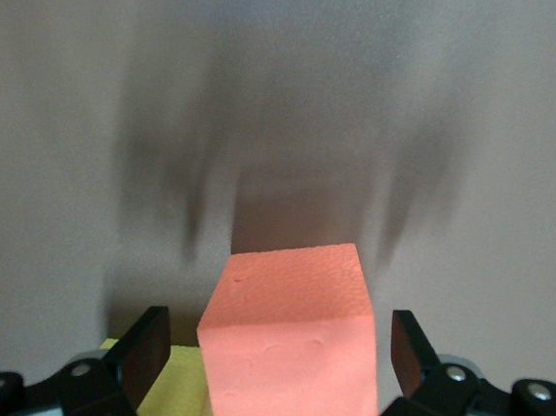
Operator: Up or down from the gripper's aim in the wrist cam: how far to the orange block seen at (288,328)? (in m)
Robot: Up by 0.021 meters
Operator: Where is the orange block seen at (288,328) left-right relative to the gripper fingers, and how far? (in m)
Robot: Right by 0.005 meters
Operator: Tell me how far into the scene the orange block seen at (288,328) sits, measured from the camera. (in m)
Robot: 0.119 meters
